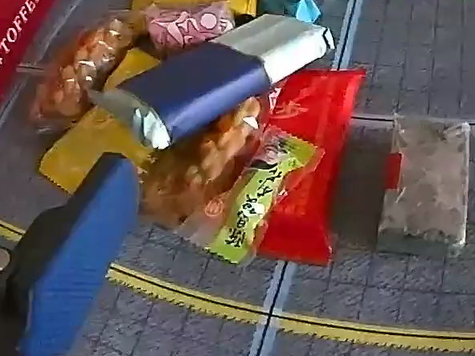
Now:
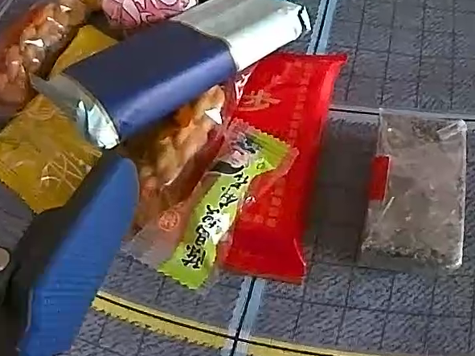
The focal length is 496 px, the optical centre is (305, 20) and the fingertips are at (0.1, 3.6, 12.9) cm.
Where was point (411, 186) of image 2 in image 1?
[421, 178]
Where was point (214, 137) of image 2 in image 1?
[251, 141]
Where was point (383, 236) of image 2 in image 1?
[397, 219]
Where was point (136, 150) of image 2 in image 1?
[182, 152]
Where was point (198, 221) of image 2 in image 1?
[238, 208]
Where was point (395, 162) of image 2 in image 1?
[406, 158]
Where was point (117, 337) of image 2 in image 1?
[164, 315]
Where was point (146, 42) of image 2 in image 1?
[189, 61]
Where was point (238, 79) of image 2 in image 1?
[271, 91]
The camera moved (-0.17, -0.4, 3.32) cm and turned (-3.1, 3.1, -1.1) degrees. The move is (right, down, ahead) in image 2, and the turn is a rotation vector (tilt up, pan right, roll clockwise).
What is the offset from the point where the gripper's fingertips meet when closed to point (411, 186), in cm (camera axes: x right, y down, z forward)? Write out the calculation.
In image 1: (421, 178)
Lens distortion: large, but it mostly cancels out here
Without the rotation = (421, 178) rotated by (3.1, -3.1, 1.1) degrees = (389, 149)
Disparity in y = 149 - 186 = -37 px
Pixels from centre = 149 - 20 = 129 px
Depth = (focal length * move down - pixels from centre * move ahead) / disparity = (496 * (-0.4) - 129 * 3.32) / (-37) = (-198.4 - 428.28) / (-37) = -626.68 / (-37) = 16.9 cm
Right of the camera: about 3.8 cm
Down from the camera: about 6.0 cm
Offset = (right, down, depth) - fingertips = (3.8, 6.0, 16.9) - (0.1, 3.6, 12.9) = (3.7, 2.4, 4.0) cm
Would the fingertips close on that exact spot? no
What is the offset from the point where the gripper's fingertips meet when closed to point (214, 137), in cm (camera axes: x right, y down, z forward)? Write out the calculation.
In image 1: (251, 141)
Lens distortion: small
Without the rotation = (251, 141) rotated by (3.1, -3.1, 1.1) degrees = (222, 112)
Disparity in y = 112 - 137 = -25 px
Pixels from centre = 112 - 20 = 92 px
Depth = (focal length * move down - pixels from centre * move ahead) / disparity = (496 * (-0.4) - 92 * 3.32) / (-25) = (-198.4 - 305.44) / (-25) = -503.84 / (-25) = 20.2 cm
Right of the camera: about -3.8 cm
Down from the camera: about 4.9 cm
Offset = (right, down, depth) - fingertips = (-3.8, 4.9, 20.2) - (0.1, 3.6, 12.9) = (-3.9, 1.3, 7.3) cm
Would the fingertips close on that exact spot? no
